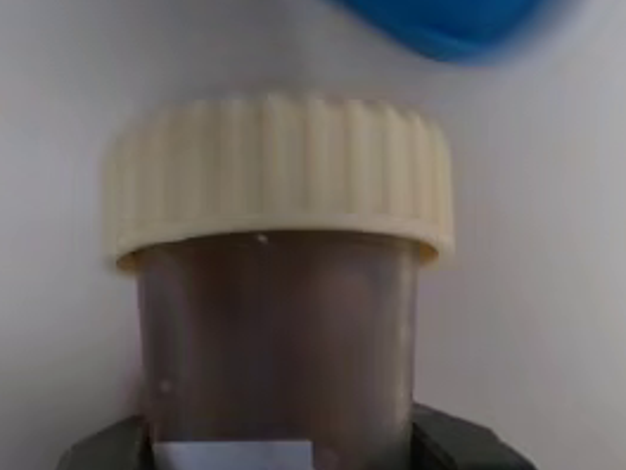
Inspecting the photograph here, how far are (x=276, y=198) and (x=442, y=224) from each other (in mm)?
20

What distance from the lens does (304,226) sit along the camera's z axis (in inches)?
3.16

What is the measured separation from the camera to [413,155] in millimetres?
87

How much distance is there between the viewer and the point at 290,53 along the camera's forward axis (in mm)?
121

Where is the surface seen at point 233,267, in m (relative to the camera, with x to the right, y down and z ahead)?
(-0.007, 0.003, 0.080)

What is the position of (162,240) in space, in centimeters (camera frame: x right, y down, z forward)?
(-1.3, 0.0, 8.3)

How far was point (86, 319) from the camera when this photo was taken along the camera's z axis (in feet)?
0.34

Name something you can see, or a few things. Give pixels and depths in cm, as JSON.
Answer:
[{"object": "brown tube", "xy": [283, 305], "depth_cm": 7.9}]

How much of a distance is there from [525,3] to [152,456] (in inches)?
3.23

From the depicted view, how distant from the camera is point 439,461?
3.10 inches

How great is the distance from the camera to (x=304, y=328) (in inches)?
3.12

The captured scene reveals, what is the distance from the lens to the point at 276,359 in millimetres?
79

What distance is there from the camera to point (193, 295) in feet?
0.27
